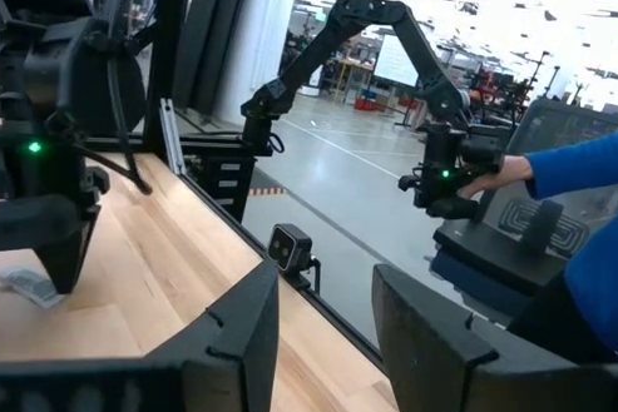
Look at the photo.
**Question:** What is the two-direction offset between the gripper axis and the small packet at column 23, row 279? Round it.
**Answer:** left: 23 centimeters / down: 11 centimeters

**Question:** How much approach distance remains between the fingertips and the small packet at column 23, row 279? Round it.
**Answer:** approximately 19 centimeters

